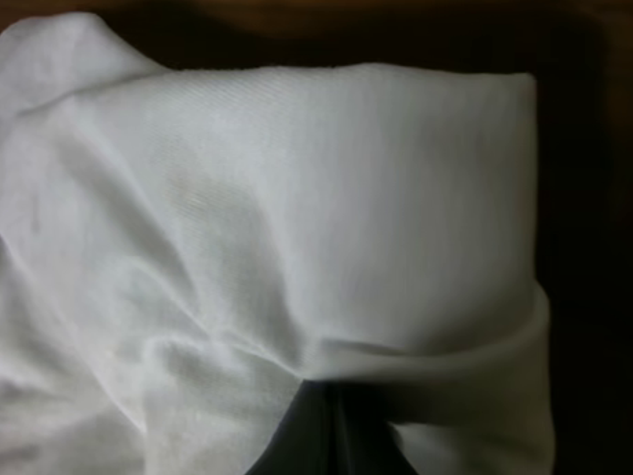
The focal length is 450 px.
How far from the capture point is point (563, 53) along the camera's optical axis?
0.077m

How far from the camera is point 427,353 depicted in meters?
0.081

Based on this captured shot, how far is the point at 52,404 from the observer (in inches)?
5.45

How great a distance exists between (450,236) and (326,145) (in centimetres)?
2.8

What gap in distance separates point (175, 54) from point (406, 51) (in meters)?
0.072

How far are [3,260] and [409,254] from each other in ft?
0.509

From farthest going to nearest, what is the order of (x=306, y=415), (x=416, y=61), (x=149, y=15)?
(x=149, y=15)
(x=416, y=61)
(x=306, y=415)

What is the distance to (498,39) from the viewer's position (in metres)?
0.083

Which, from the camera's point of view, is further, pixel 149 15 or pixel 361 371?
pixel 149 15

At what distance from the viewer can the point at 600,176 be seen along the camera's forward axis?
7.5 cm

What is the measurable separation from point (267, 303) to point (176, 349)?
3.0cm

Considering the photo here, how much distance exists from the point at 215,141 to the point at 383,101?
0.037m

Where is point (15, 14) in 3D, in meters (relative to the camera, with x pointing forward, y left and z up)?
(0.176, 0.116, 0.086)

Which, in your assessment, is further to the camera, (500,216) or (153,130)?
(153,130)

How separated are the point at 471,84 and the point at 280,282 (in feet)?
0.171

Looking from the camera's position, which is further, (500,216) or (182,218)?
(182,218)

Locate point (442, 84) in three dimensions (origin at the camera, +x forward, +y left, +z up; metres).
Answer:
(0.078, -0.022, 0.027)

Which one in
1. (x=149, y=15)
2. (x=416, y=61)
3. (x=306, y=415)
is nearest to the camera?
(x=306, y=415)

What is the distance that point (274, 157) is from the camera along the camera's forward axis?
0.089m

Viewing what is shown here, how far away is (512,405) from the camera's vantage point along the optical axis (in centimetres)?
8.0

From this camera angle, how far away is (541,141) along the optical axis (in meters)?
0.080

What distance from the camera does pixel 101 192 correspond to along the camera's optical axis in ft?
0.381

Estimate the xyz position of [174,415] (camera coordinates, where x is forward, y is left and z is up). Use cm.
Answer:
(10.9, 3.4, -4.3)
